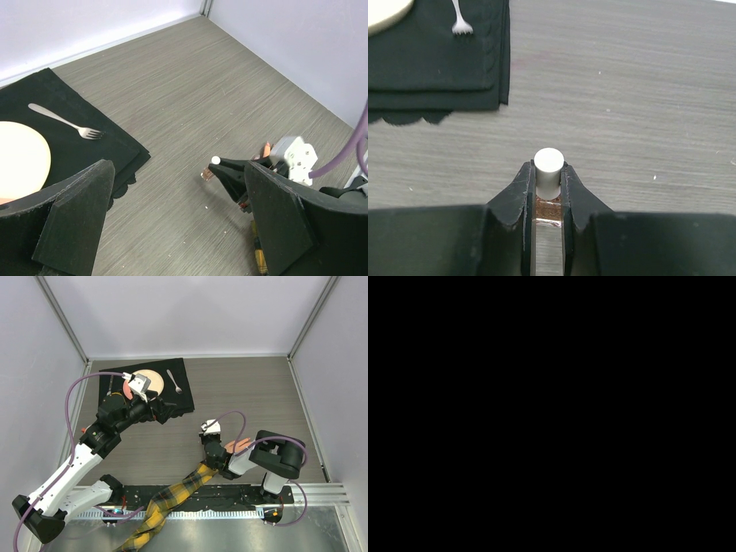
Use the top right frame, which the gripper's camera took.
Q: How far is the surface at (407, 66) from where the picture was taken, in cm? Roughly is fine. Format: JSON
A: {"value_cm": 29}
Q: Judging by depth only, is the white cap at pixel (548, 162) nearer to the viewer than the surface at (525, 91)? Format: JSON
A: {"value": true}
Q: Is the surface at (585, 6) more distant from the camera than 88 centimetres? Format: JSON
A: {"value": false}
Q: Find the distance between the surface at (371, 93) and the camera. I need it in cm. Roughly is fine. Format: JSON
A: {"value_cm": 26}
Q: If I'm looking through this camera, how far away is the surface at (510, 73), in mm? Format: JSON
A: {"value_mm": 313}
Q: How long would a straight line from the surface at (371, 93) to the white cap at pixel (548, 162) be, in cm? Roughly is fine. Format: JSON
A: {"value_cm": 23}
